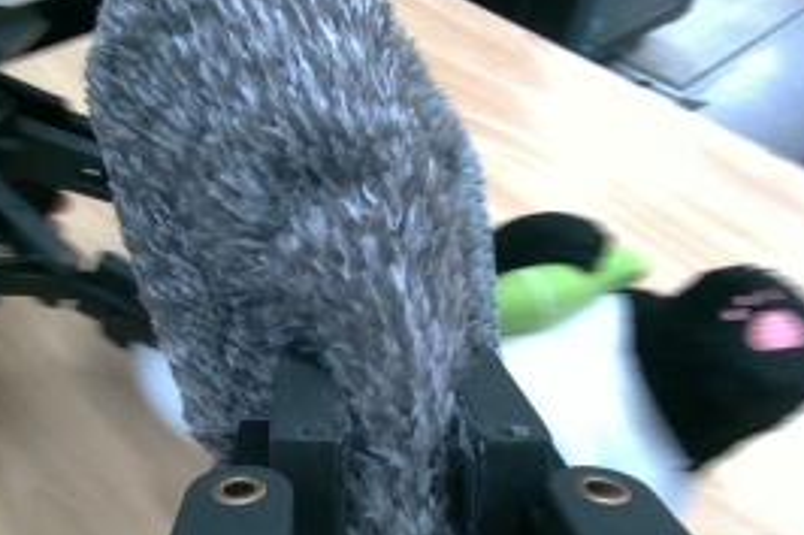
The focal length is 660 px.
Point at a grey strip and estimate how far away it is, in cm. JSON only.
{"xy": [324, 258], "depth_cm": 8.8}
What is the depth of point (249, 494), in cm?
7.1
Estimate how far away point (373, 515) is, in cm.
8.2
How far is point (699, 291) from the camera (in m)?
0.183
